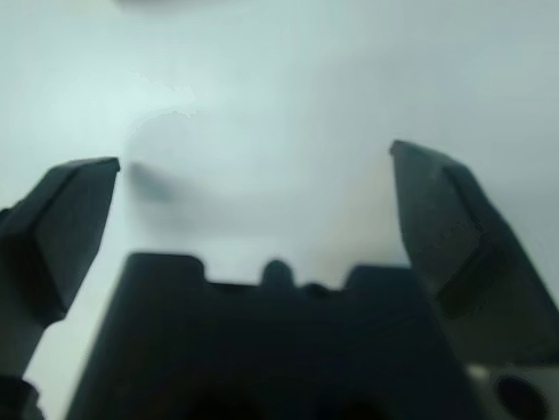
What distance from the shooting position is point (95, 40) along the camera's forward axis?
0.382 ft

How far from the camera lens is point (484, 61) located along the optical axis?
0.409 feet

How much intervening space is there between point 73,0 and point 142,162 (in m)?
0.063

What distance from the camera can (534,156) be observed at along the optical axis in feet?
0.431

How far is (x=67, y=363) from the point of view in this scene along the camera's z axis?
13.7 centimetres

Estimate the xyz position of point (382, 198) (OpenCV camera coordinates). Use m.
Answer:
(0.039, -0.005, 0.131)

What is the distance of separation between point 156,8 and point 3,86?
6.5 centimetres

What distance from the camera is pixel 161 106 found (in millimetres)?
121

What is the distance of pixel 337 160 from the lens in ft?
0.420

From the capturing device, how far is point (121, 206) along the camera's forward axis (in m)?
0.126

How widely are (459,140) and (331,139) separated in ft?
0.154

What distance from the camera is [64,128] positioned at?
12.1cm

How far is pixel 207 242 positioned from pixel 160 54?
0.072 m

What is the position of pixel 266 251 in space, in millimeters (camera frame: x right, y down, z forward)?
(-5, 16, 132)

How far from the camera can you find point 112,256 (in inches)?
5.10

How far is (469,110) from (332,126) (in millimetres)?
50

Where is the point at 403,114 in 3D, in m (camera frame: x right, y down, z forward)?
(0.045, -0.035, 0.126)

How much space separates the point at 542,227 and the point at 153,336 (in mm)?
149
